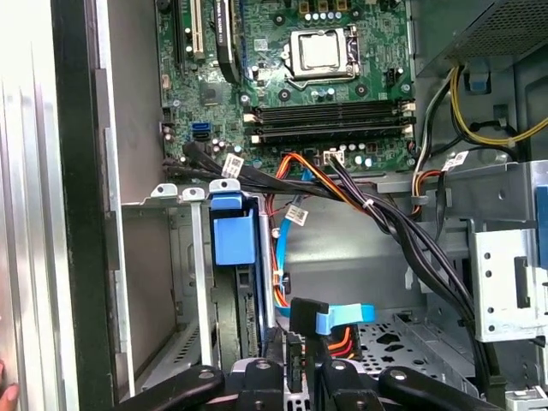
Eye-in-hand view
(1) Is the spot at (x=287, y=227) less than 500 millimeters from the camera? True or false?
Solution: True.
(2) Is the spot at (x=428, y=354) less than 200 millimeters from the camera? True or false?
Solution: False.
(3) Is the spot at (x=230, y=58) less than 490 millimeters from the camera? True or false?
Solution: True.
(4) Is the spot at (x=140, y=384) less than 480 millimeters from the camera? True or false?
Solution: True.
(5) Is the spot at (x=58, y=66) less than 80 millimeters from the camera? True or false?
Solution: False.
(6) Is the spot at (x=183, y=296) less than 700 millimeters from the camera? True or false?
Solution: True.
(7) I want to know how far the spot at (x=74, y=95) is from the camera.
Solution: Roughly 172 millimeters.
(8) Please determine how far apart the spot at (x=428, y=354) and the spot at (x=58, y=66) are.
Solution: Estimated: 303 millimeters.
